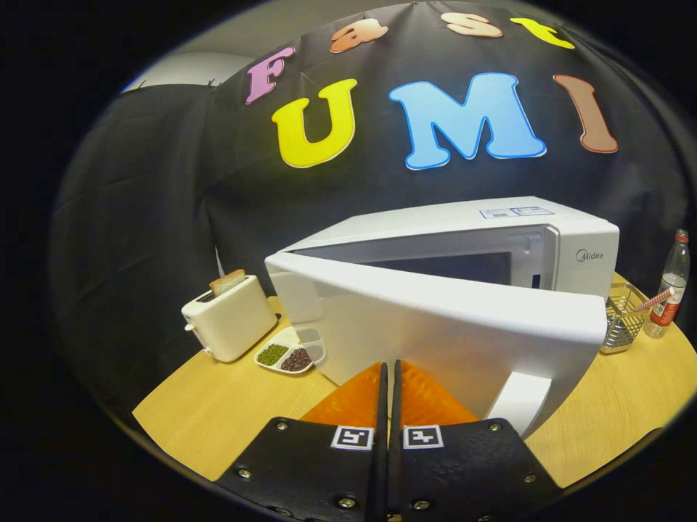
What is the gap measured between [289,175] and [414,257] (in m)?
0.60

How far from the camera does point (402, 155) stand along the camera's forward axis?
21.04 inches

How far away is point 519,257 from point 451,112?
1.599ft

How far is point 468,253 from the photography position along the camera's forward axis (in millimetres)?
202

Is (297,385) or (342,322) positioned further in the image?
(297,385)

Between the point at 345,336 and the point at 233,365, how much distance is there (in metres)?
0.42

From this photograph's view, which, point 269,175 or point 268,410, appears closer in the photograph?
point 268,410

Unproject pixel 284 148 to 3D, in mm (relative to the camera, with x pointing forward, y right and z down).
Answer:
(655, -218, -403)

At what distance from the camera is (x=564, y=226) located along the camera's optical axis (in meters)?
0.14

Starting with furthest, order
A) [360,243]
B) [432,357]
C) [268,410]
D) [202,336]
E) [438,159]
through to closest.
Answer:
[438,159] → [202,336] → [268,410] → [360,243] → [432,357]

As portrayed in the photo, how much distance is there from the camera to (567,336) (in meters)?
0.06

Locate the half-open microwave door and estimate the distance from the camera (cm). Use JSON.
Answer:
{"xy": [462, 341], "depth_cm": 9.6}

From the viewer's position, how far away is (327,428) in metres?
0.07

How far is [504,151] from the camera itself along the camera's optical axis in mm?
403

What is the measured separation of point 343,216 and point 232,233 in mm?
466

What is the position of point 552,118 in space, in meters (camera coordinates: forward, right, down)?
(0.296, 0.449, -0.412)

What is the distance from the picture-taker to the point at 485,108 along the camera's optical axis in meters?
0.38

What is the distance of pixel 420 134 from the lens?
0.49 meters
